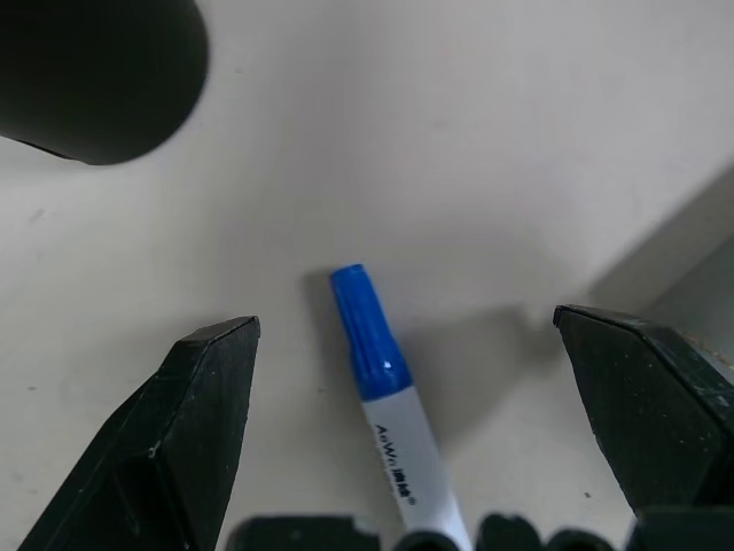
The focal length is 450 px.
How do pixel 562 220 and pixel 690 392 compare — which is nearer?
pixel 690 392

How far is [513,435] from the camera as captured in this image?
0.125 meters

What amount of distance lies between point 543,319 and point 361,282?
2.03 inches

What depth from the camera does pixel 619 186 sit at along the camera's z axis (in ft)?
0.413

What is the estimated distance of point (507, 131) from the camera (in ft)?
0.428

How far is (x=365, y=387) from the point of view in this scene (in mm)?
116

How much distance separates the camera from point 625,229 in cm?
12.4

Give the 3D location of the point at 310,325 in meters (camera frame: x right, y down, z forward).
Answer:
(-0.017, 0.014, 0.133)

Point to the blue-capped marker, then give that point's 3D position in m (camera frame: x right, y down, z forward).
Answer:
[384,396], at (0.004, 0.030, 0.114)

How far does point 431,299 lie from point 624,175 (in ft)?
0.211

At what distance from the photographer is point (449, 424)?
0.419ft

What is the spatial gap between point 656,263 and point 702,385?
0.070 meters

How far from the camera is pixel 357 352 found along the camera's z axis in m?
0.119

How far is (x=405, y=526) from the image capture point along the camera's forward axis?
115 mm

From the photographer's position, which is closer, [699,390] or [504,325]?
[699,390]

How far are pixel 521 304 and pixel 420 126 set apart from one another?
0.197ft

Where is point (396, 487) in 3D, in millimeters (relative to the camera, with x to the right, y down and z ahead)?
(7, 53, 112)
